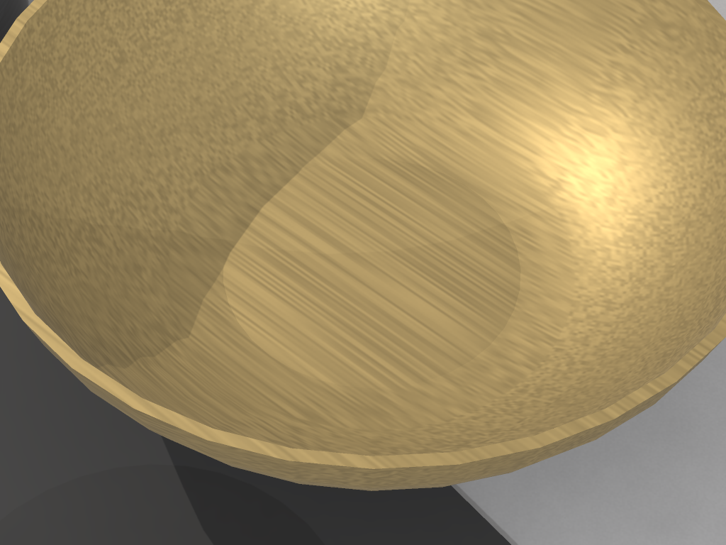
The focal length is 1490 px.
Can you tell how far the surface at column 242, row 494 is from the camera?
around 36.0 cm

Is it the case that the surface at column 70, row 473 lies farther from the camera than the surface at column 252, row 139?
nope

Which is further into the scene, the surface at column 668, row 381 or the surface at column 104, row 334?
the surface at column 104, row 334

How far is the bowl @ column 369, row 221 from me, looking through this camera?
around 41.2 cm

